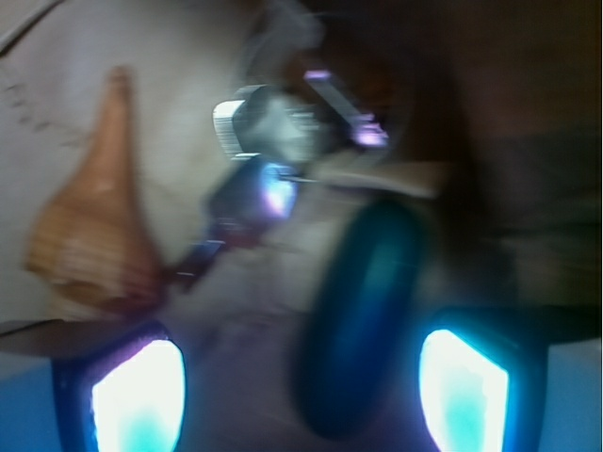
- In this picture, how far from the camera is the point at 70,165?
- I'd estimate 9.0 cm.
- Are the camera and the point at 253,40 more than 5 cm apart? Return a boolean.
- True
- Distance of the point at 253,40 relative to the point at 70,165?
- Approximately 6.7 cm.
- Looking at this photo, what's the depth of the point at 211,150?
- Estimated at 9.5 cm.
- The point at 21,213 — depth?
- 8.8 cm.
